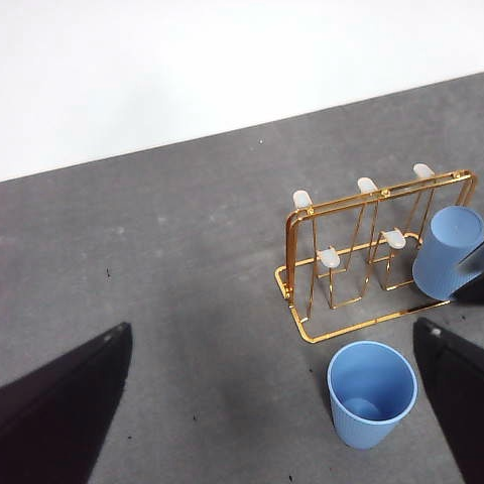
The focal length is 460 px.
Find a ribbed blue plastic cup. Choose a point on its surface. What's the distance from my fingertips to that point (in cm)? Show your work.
Where the fingertips would meet: at (272, 335), depth ≈ 13.3 cm
Ribbed blue plastic cup: at (371, 378), depth ≈ 49.7 cm
Forward = object depth - fingertip depth = 49.7 - 13.3 = 36.4 cm
Right of the fingertips ≈ 10.7 cm
Down from the fingertips ≈ 12.0 cm
Straight-line distance = sqrt(forward^2 + right^2 + down^2) = sqrt(36.4^2 + 10.7^2 + 12.0^2) = 39.8 cm
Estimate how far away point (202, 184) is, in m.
0.80
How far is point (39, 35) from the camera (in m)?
0.66
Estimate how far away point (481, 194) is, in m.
0.76
